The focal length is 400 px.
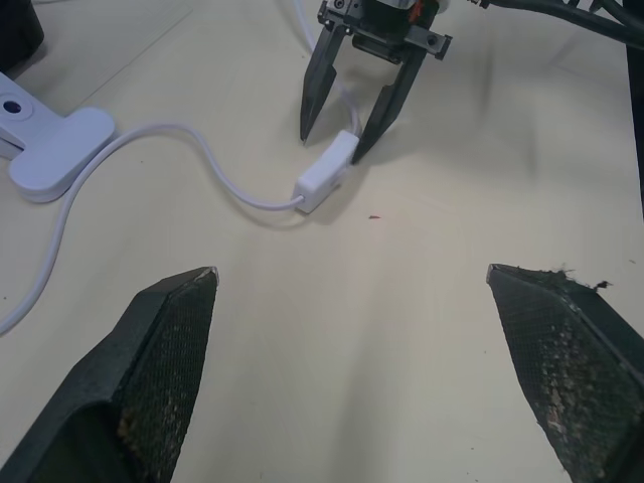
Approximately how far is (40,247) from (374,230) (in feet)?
0.66

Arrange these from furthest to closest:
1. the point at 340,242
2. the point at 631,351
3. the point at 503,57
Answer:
1. the point at 503,57
2. the point at 340,242
3. the point at 631,351

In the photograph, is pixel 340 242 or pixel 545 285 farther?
pixel 340 242

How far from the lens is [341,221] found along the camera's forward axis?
249mm

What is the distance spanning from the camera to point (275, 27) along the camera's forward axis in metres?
0.34

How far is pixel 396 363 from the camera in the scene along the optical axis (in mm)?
205

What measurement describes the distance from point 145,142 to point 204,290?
222 mm

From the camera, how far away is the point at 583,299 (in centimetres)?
7.2

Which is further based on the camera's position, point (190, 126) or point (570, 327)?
point (190, 126)

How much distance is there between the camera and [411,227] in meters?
0.25

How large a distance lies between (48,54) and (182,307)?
34.6 cm

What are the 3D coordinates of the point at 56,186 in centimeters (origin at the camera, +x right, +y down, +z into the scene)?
(-16.9, -3.6, 25.0)

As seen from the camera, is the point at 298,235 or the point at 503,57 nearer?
the point at 298,235

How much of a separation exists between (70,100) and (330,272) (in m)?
0.23

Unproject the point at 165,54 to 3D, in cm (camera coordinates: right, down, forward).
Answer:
(-12.9, -15.5, 32.3)

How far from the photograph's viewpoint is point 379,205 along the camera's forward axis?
10.01 inches

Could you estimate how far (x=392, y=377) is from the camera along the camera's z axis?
0.662 feet

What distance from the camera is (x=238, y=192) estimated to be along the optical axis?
0.803ft

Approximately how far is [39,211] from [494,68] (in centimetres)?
35.9

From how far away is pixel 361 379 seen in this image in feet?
0.66

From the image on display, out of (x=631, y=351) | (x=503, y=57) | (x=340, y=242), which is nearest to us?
(x=631, y=351)

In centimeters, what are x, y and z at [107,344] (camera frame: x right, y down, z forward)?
(-3.5, 1.7, 6.5)
